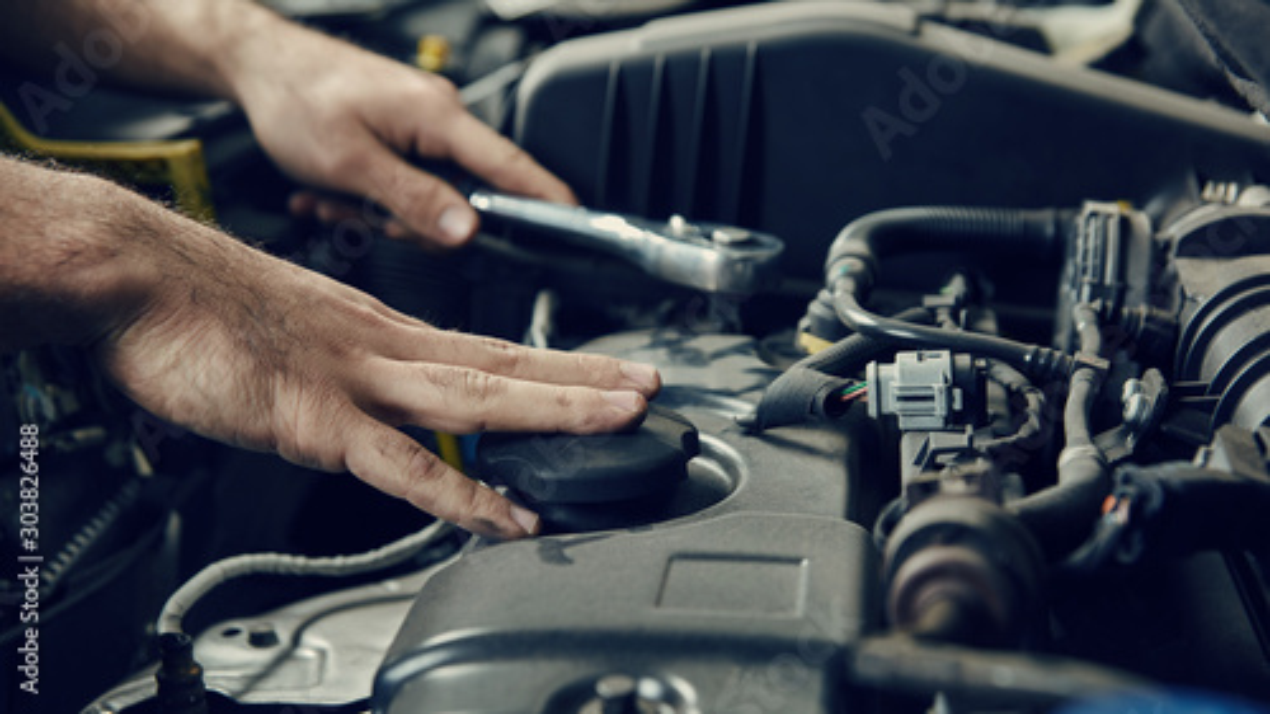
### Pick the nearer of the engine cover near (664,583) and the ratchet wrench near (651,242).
Looks like the engine cover.

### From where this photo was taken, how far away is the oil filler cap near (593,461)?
Estimated at 73.2 centimeters.

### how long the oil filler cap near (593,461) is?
Somewhere around 8.0 centimeters.

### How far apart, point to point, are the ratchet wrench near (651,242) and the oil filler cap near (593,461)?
roughly 21.0 centimeters

